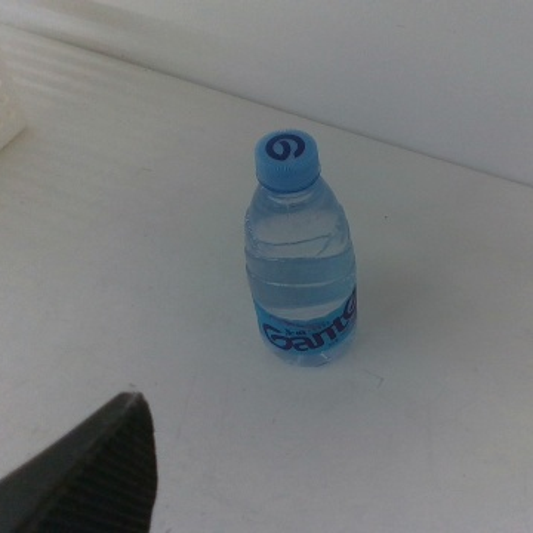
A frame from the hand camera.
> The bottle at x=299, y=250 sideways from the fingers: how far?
left: 1.9 centimeters
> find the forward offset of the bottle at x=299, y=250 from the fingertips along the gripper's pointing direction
23.9 centimeters
